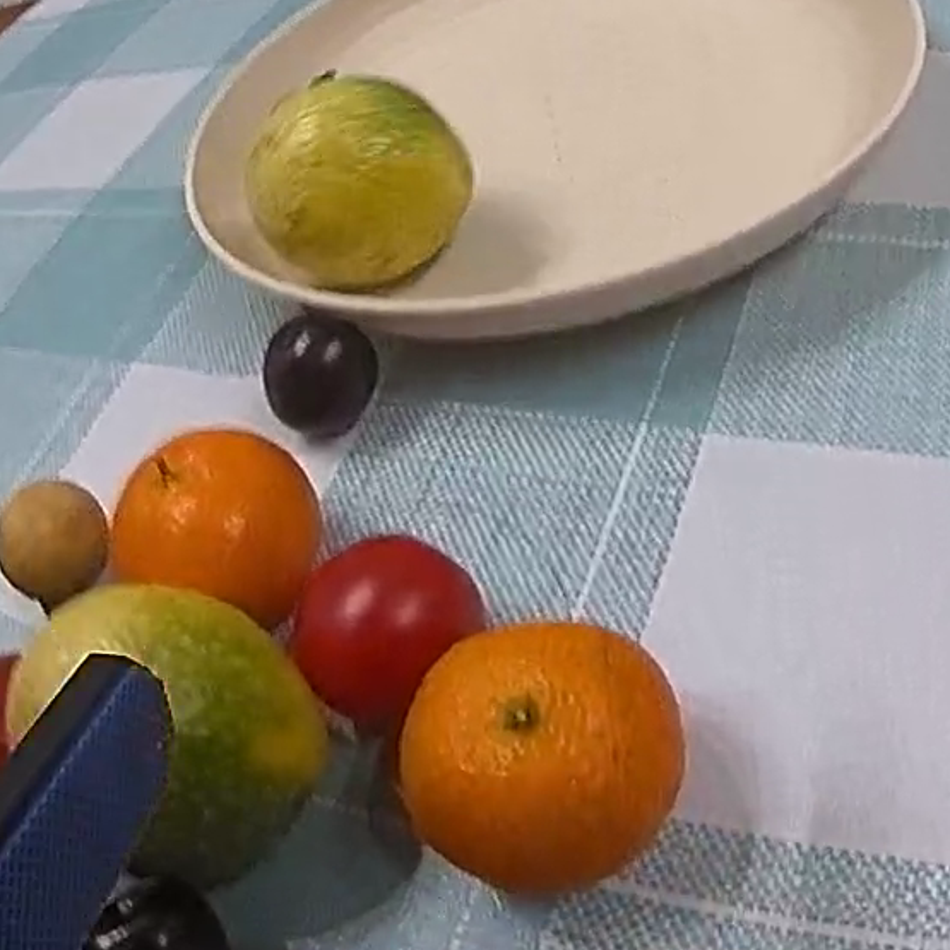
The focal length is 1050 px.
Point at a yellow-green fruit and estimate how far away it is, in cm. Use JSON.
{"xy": [360, 177], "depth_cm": 23.0}
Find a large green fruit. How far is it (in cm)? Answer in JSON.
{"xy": [245, 755], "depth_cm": 14.1}
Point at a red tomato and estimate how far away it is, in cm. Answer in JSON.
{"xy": [368, 623], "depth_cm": 16.3}
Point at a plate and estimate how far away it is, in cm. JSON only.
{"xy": [663, 83], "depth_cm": 29.9}
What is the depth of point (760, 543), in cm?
19.3
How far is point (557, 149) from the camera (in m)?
0.287
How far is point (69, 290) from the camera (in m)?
0.300
